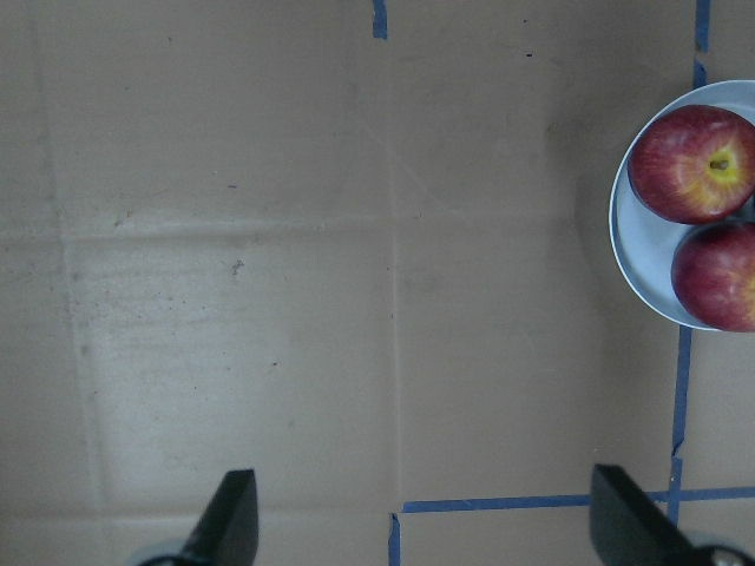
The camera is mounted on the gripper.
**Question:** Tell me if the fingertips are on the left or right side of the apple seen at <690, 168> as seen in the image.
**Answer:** left

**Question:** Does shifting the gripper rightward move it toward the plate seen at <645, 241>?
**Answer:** Yes

